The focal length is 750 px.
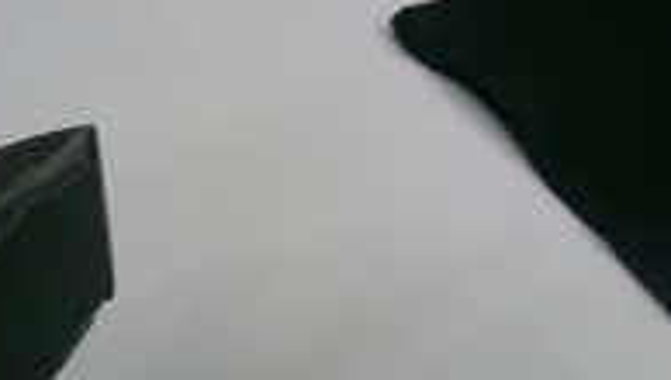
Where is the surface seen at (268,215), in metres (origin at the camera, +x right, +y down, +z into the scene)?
(-0.019, 0.007, 0.219)

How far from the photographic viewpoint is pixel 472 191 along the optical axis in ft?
0.755

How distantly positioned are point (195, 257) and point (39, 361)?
0.420 feet

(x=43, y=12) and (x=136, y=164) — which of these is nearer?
(x=136, y=164)

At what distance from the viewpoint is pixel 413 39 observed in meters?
0.272

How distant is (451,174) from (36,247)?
0.558ft

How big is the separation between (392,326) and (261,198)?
0.180 ft

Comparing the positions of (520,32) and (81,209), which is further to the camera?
(520,32)

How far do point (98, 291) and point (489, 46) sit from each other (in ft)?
0.689

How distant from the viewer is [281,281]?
0.205m

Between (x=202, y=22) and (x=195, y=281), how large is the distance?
0.112 metres

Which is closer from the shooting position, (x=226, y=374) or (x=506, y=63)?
(x=226, y=374)

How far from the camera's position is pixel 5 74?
0.820ft

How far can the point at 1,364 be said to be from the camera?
7.4 cm

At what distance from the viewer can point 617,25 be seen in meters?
0.289

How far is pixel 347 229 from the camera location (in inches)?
8.58

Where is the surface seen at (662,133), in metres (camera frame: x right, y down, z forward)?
(0.114, -0.019, 0.251)

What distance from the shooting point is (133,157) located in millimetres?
230

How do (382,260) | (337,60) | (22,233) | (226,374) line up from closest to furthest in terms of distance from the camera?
(22,233) → (226,374) → (382,260) → (337,60)

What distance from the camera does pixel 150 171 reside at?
22.7 centimetres

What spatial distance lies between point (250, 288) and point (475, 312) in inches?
2.35

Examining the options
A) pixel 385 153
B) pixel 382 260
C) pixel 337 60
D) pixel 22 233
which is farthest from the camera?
pixel 337 60

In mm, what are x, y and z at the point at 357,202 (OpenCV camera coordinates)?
(7, 3, 224)
